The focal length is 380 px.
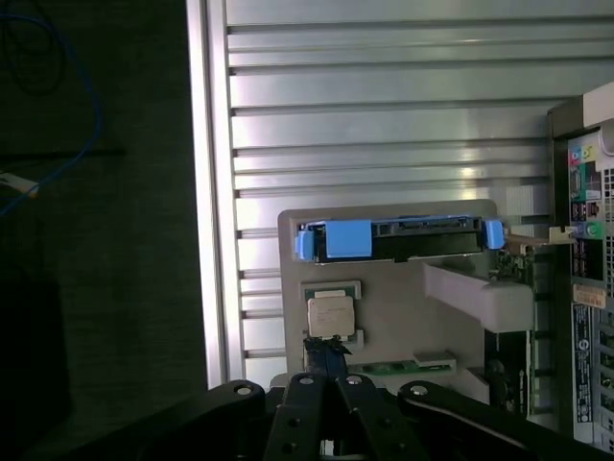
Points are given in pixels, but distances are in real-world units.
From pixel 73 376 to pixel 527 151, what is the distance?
137.7 centimetres

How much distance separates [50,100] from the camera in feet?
3.87

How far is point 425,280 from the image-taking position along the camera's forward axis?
14.64 inches

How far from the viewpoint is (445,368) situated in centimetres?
35.6

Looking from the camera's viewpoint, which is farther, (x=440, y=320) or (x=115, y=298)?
(x=115, y=298)

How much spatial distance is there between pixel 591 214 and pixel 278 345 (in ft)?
1.04

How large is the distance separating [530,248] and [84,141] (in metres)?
1.28

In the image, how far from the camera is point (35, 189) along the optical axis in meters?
1.18

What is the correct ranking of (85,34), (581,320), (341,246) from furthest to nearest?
(85,34) → (581,320) → (341,246)

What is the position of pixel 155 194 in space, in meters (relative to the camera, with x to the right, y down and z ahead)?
(-0.472, -0.127, 1.184)

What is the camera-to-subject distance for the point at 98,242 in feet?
3.89

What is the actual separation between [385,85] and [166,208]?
965 mm

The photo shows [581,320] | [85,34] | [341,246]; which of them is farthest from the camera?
[85,34]

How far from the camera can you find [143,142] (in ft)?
3.87

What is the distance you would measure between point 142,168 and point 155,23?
45.6 cm

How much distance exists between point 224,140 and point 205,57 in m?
0.09

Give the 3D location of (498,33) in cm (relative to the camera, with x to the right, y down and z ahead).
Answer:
(19.2, -20.2, 37.3)

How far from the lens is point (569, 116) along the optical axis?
341 millimetres

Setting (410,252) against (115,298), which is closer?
(410,252)

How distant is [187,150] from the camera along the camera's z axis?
1.18 metres

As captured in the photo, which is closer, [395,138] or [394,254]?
[394,254]

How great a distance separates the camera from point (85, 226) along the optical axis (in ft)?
3.89

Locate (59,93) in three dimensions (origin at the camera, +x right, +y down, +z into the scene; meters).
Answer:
(-0.780, -0.445, 1.178)
